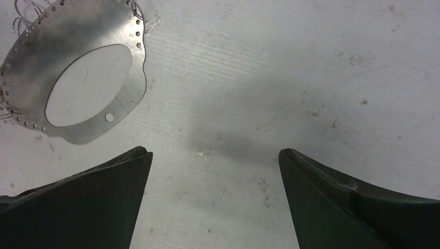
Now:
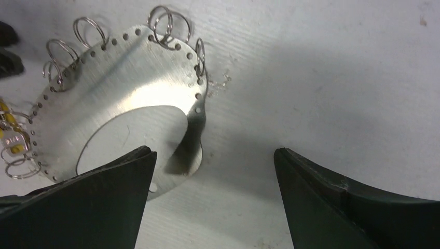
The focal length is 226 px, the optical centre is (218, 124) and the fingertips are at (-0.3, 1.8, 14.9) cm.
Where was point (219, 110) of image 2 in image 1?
[155, 43]
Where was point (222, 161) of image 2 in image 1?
[162, 85]
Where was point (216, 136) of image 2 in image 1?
[154, 64]
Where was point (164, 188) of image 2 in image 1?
[118, 116]
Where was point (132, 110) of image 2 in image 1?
[87, 52]
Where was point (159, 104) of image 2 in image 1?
[108, 44]
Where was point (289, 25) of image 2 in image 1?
out of view
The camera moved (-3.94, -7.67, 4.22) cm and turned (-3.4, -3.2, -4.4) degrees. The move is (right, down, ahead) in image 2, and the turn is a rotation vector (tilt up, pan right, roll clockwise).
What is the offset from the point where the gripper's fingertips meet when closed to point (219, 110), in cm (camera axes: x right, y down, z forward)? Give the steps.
Match in image 1: (155, 43)
Lens distortion: small
With the camera's turn undone = (155, 43) rotated by (3.4, 3.2, 4.4) degrees = (174, 25)
Shift in y = 25 − 110 = -85 px
Pixels from centre = 25 − 124 = -99 px
Depth = (focal length × move down − pixels from centre × move ahead) / shift = (226 × (-7.67) − (-99) × 4.22) / (-85) = (-1733.42 − (-417.78)) / (-85) = -1315.64 / (-85) = 15.5 cm
Right of the camera = (x − centre x) × depth / focal length = (219 − 218) × 15.5 / 226 = 0.1 cm
Down from the camera = (y − centre y) × depth / focal length = (110 − 124) × 15.5 / 226 = -1.0 cm
From the fingertips = (right, down, depth) − fingertips = (0.1, -1.0, 15.5) − (-0.3, 1.8, 14.9) = (0.4, -2.8, 0.6) cm
If I closed now, would that point be between the fingertips? no
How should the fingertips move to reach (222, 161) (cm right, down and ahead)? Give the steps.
Match in image 1: (162, 85)
Lens distortion: small
With the camera's turn undone = (162, 85) rotated by (3.4, 3.2, 4.4) degrees = (178, 68)
Shift in y = 68 − 161 = -93 px
Pixels from centre = 68 − 124 = -56 px
Depth = (focal length × move down − pixels from centre × move ahead) / shift = (226 × (-7.67) − (-56) × 4.22) / (-93) = (-1733.42 − (-236.32)) / (-93) = -1497.1 / (-93) = 16.1 cm
Right of the camera = (x − centre x) × depth / focal length = (222 − 218) × 16.1 / 226 = 0.3 cm
Down from the camera = (y − centre y) × depth / focal length = (161 − 124) × 16.1 / 226 = 2.6 cm
From the fingertips = (right, down, depth) − fingertips = (0.3, 2.6, 16.1) − (-0.3, 1.8, 14.9) = (0.6, 0.8, 1.2) cm
If I closed now, would that point be between the fingertips? maybe
